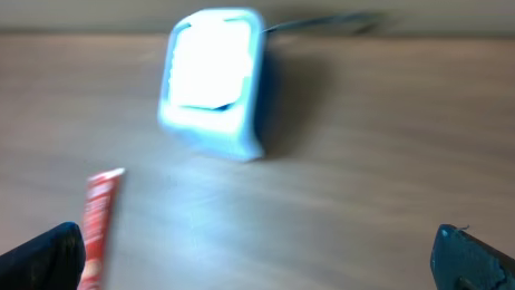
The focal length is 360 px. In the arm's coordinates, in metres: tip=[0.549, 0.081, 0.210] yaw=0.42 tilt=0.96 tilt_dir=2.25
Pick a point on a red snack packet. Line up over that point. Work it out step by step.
Red snack packet: pixel (104, 182)
Going straight down, the gripper lands at: (358, 279)
Error right in the picture ≈ -0.277 m
Error up in the picture ≈ 0.105 m
Picture right, in the arm's axes = (cos(yaw), sin(yaw)) = (cos(0.42), sin(0.42)) = (0.913, 0.408)
Picture up, in the arm's axes = (-sin(yaw), cos(yaw)) = (-0.408, 0.913)
Move = error right × picture right + error up × picture up = -0.277 × (0.913, 0.408) + 0.105 × (-0.408, 0.913) = (-0.296, -0.017) m
New position = tip + move = (0.549, 0.081) + (-0.296, -0.017) = (0.253, 0.064) m
Length of the move = √((-0.296)² + (-0.017)²) = 0.296 m
Lined up before moving (within 0.02 m)? 0.296 ≥ 0.02, so no
